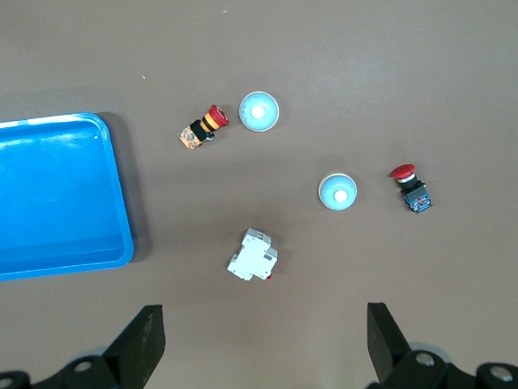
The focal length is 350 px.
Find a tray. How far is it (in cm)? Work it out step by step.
Position in the image: (64, 222)
Opposite edges: (49, 116), (67, 272)
Size in pixels = √((67 − 49)² + (272 − 116)²) = 157 px
Physical size ≈ 26.6 cm
Depth = focal length × physical size ÷ size in pixels = 350 × 26.6 ÷ 157 = 59.3 cm
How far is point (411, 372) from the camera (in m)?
0.10
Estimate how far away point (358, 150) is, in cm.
58.1
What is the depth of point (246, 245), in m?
0.58
